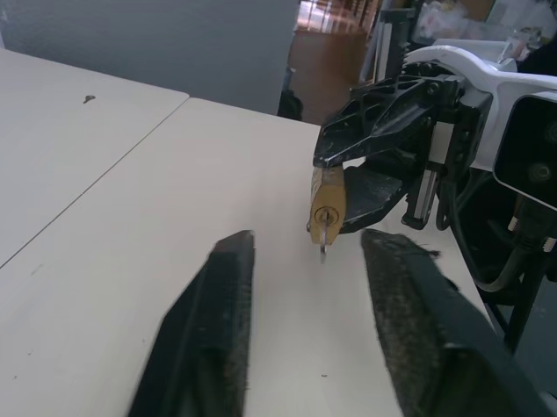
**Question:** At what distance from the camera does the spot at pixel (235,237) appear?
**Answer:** About 11.2cm.

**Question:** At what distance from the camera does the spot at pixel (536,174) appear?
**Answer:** About 14.9cm.

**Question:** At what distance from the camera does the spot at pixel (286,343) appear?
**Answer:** About 24.0cm.

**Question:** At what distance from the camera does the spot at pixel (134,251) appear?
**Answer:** About 28.5cm.

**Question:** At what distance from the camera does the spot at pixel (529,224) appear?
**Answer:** About 17.0cm.

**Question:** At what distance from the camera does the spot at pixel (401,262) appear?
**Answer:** About 7.8cm.

